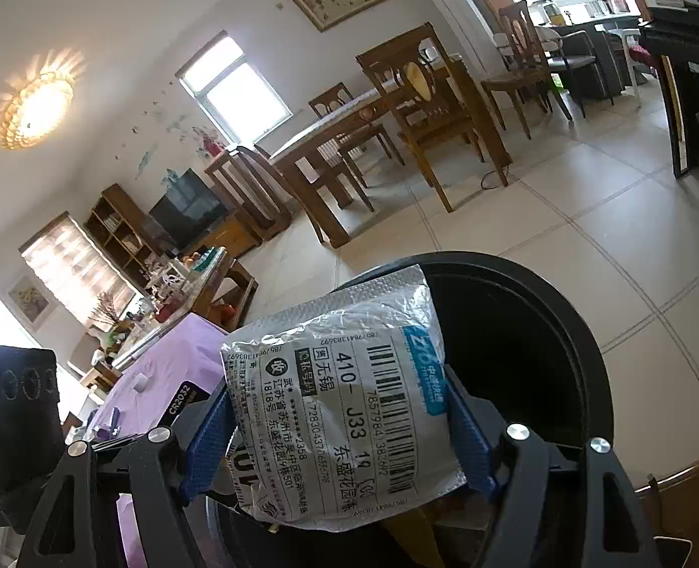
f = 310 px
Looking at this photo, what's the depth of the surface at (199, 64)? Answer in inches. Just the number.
102.9

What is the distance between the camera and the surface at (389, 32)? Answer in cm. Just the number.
239.6

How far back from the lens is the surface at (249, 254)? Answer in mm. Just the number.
3409

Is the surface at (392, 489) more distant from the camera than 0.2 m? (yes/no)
no

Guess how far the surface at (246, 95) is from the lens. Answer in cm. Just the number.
292.8

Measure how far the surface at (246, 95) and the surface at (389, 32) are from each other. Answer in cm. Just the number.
173.8

